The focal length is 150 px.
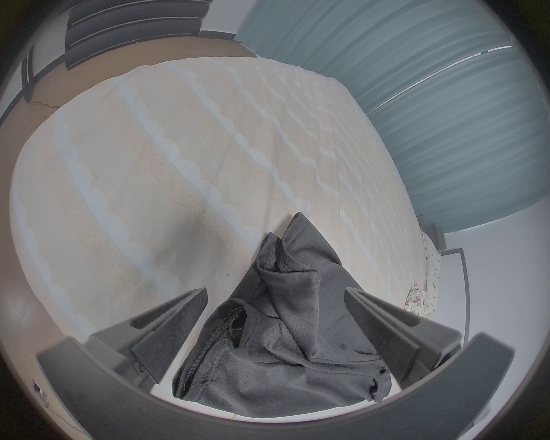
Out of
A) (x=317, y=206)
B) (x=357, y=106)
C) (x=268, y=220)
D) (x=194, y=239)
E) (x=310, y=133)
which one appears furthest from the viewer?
(x=357, y=106)

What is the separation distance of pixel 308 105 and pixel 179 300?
1.377ft

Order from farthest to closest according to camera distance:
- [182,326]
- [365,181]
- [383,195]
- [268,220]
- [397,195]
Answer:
[397,195]
[383,195]
[365,181]
[268,220]
[182,326]

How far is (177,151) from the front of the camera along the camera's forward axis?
117mm

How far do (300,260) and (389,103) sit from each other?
1.603m

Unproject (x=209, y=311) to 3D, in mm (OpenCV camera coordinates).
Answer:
(-52, 72, 101)

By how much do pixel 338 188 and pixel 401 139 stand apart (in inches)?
57.72

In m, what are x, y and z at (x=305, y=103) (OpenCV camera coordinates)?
(0.074, -0.277, 0.295)

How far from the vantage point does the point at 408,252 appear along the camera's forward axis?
54.4 centimetres

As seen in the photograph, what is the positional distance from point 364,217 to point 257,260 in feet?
0.886

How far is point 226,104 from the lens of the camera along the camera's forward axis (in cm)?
16.1

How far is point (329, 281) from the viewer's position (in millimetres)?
167

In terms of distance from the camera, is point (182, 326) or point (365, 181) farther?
point (365, 181)

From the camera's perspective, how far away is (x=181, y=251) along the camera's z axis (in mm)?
103

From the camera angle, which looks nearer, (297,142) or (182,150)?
(182,150)

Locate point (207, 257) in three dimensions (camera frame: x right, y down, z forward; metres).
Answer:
(-0.055, 0.031, 0.114)

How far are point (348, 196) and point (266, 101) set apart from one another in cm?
23.1

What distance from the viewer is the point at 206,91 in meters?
0.145

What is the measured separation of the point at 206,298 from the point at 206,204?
7.7 centimetres

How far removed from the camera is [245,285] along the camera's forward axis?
4.79 inches

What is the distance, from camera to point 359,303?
72mm

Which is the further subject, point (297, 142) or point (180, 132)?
point (297, 142)

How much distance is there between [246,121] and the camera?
0.176m
